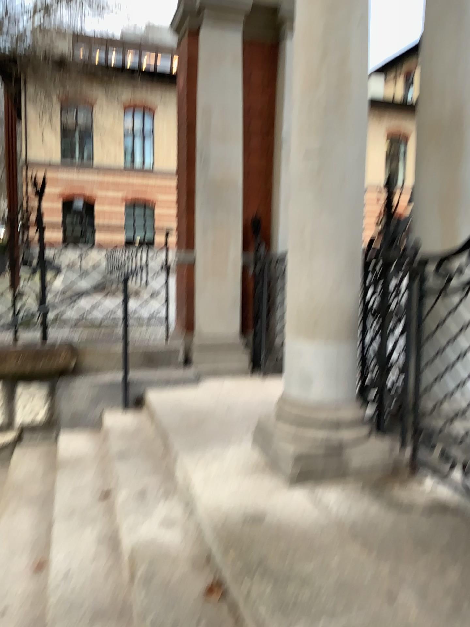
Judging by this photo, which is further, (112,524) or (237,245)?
(237,245)

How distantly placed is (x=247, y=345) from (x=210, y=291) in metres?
0.68

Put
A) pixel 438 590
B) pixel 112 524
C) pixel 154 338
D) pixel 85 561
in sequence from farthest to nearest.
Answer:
1. pixel 154 338
2. pixel 112 524
3. pixel 85 561
4. pixel 438 590

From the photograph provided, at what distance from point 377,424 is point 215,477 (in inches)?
38.1

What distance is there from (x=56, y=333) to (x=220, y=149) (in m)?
2.12

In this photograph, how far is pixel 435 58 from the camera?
2.70m

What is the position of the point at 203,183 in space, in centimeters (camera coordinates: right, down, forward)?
(-27, -108, 454)

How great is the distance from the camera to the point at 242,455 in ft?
9.07

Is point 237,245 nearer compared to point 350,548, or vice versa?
point 350,548

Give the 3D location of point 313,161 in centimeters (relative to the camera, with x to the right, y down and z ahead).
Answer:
(38, -69, 248)

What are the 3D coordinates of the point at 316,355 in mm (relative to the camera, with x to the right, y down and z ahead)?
(404, 240, 2564)

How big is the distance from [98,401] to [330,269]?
2.47 m

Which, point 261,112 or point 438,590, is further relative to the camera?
point 261,112

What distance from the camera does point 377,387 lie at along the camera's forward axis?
111 inches

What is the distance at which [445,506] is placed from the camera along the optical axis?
2.25 meters

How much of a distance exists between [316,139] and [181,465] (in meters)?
1.76

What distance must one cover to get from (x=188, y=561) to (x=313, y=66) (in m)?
2.24

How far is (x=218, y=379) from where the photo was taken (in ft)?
14.3

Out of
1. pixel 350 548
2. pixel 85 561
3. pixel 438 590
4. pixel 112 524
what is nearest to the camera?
pixel 438 590

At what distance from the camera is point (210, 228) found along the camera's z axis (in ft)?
15.0

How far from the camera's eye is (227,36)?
14.7 feet

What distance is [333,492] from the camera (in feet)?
7.72

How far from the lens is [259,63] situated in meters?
4.77
